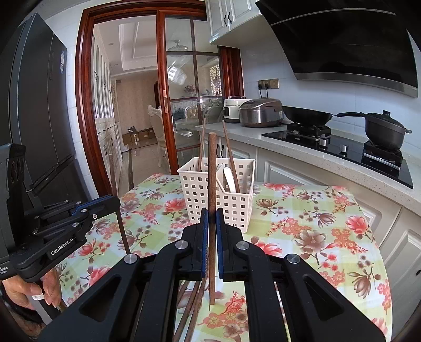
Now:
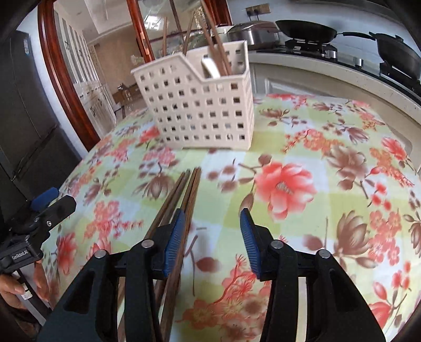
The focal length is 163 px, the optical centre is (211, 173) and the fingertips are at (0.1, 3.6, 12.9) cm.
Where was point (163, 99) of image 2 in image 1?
[196, 195]
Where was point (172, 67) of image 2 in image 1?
[207, 179]
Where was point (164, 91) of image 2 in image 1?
[198, 191]
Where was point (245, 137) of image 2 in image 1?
[244, 226]
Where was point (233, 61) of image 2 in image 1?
[244, 173]
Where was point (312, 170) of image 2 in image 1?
[283, 248]
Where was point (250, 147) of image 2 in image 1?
[246, 231]
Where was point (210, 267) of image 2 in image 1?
[219, 296]
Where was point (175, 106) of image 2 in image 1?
[203, 201]
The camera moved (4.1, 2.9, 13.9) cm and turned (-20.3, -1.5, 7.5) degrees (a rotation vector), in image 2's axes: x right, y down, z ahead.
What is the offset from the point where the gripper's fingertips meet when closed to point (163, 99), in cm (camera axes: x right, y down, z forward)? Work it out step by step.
In image 1: (196, 195)
Lens distortion: too large to triangulate
Estimated depth ~ 19.9 cm
Right of the camera ~ -6.6 cm
Down from the camera ~ -10.2 cm
Offset = (right, down, depth) - fingertips = (-6.6, -10.2, 19.9) - (0.1, 3.6, 12.9) = (-6.7, -13.8, 7.0) cm
Is that point where the fingertips would close? no
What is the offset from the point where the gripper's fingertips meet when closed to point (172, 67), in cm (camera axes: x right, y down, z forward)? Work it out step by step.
In image 1: (207, 179)
Lens distortion: too large to triangulate
Estimated depth ~ 16.0 cm
Right of the camera ~ -4.7 cm
Down from the camera ~ -12.7 cm
Offset = (right, down, depth) - fingertips = (-4.7, -12.7, 16.0) - (0.1, 3.6, 12.9) = (-4.8, -16.3, 3.1) cm
Is that point where the fingertips would close? no
